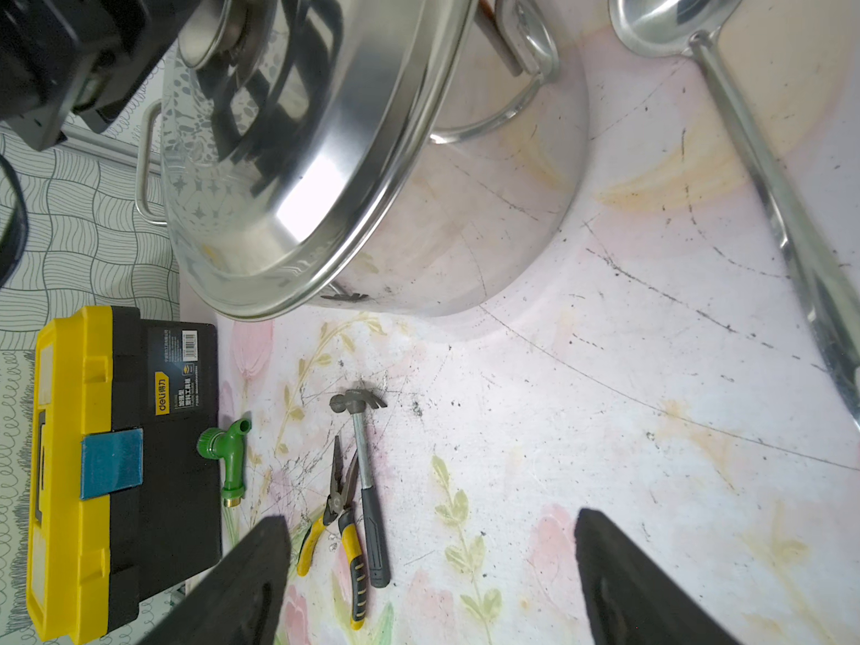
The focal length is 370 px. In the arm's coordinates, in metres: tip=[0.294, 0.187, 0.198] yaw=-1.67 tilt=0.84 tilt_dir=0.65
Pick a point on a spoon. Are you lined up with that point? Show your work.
Spoon: at (796, 245)
Spot straight below the gripper: (600, 435)
Error right in the image ≈ 0.099 m
Error up in the image ≈ 0.099 m
Image right, in the arm's axes = (cos(yaw), sin(yaw)) = (cos(-1.67), sin(-1.67)) = (-0.099, -0.995)
Image up, in the arm's axes = (-sin(yaw), cos(yaw)) = (0.995, -0.099)
Move = error right × image right + error up × image up = 0.099 × (-0.099, -0.995) + 0.099 × (0.995, -0.099) = (0.089, -0.108) m
New position = tip + move = (0.294, 0.187) + (0.089, -0.108) = (0.383, 0.079) m
Length of the move = √(0.089² + (-0.108)²) = 0.140 m
Lined up (within 0.02 m)? 0.140 ≥ 0.02, so no
